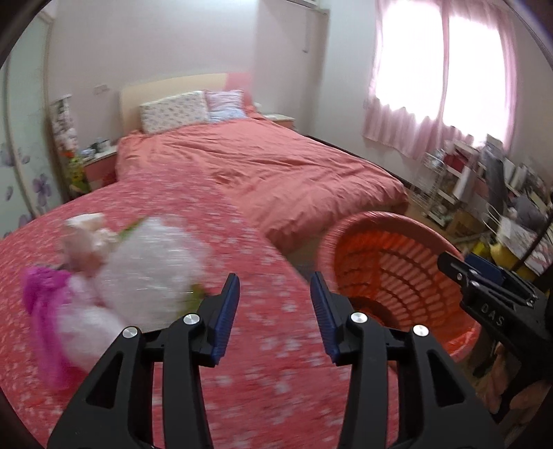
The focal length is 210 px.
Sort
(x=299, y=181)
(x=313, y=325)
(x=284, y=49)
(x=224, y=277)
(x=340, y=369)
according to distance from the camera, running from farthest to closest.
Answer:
(x=284, y=49) > (x=299, y=181) > (x=224, y=277) > (x=313, y=325) > (x=340, y=369)

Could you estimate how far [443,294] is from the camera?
0.282 meters

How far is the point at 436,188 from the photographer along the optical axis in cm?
152.1

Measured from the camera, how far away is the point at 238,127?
1.747 metres

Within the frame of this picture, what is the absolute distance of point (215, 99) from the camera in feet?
6.259

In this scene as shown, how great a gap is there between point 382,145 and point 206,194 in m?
2.507

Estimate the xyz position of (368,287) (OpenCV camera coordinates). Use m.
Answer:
(0.207, 0.137, 0.428)

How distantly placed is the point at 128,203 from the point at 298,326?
34.2 centimetres

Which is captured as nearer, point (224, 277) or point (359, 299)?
point (224, 277)

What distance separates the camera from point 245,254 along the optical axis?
0.245 meters

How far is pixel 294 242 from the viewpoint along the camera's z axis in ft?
2.380

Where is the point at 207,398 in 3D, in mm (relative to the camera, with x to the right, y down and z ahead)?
(-52, 132, 117)

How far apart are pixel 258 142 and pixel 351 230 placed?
50.60 inches

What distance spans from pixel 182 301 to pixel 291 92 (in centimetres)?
308.0

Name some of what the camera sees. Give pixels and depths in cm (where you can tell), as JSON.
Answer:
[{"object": "clear bubble-wrap bag", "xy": [149, 269]}, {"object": "flowered bedspread", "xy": [242, 380], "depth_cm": 13.4}, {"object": "basket", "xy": [390, 261], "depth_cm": 38.1}, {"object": "nightstand", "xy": [100, 162], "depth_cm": 138.0}, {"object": "magenta wrapper", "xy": [41, 293]}]

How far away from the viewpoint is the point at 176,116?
1688mm

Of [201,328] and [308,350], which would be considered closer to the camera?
[201,328]

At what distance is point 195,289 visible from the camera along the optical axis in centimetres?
17.8
